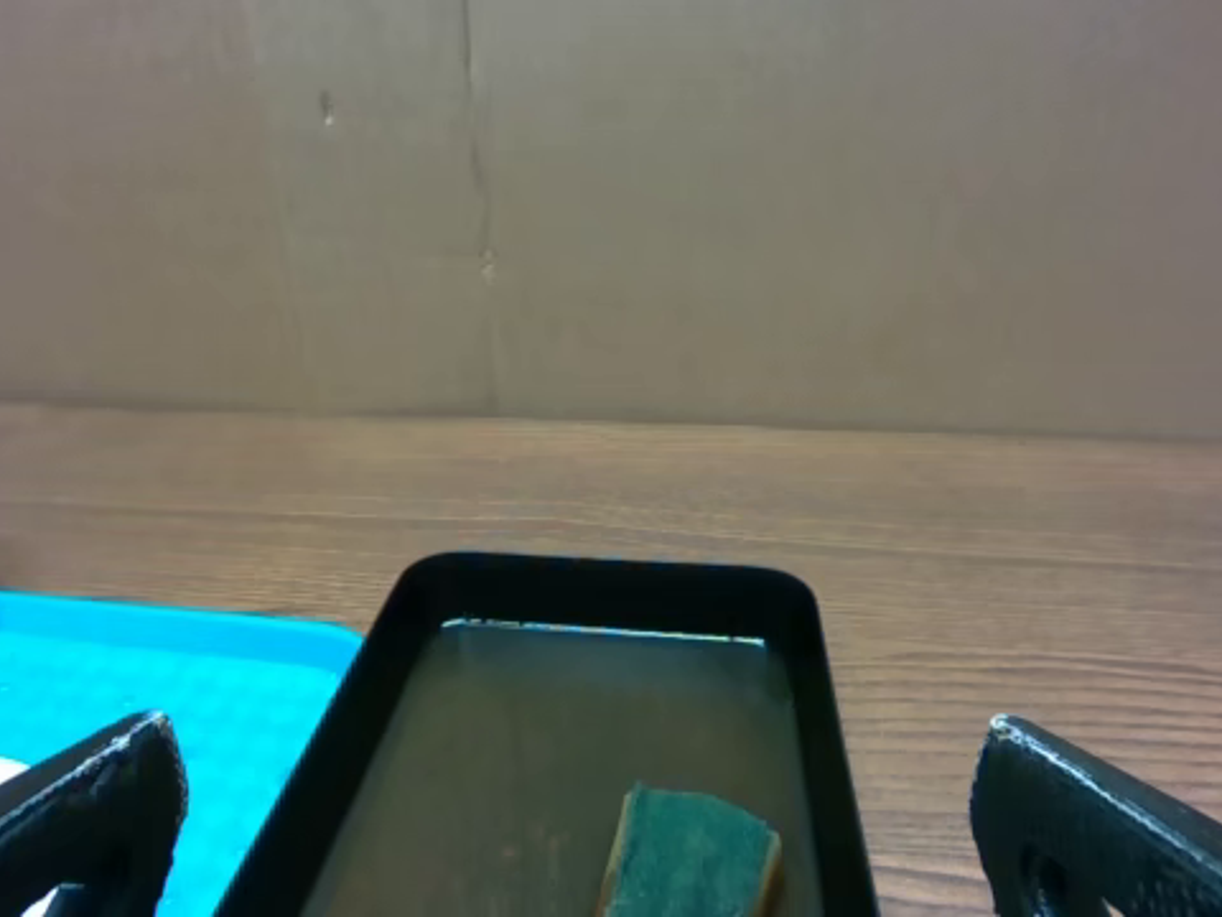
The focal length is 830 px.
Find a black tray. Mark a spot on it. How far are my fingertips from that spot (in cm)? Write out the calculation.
Where the fingertips would meet: at (571, 758), depth ≈ 9.5 cm
Black tray: at (561, 678), depth ≈ 36.7 cm
Forward = object depth − fingertip depth = 36.7 − 9.5 = 27.2 cm
Right of the fingertips ≈ -0.5 cm
Down from the fingertips ≈ 6.4 cm
Distance = √(forward² + right² + down²) = √(27.2² + (-0.5)² + 6.4²) = 27.9 cm
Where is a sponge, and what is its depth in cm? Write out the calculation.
Position in the image: (696, 849)
Edge pixels: (612, 850), (777, 850)
Apparent size = 777 − 612 = 165 px
Real size ≈ 5.2 cm
Depth = focal length × real size ÷ apparent size = 830 × 5.2 ÷ 165 = 26.2 cm
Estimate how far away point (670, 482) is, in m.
0.538
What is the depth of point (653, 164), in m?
0.543
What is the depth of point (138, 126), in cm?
57.7
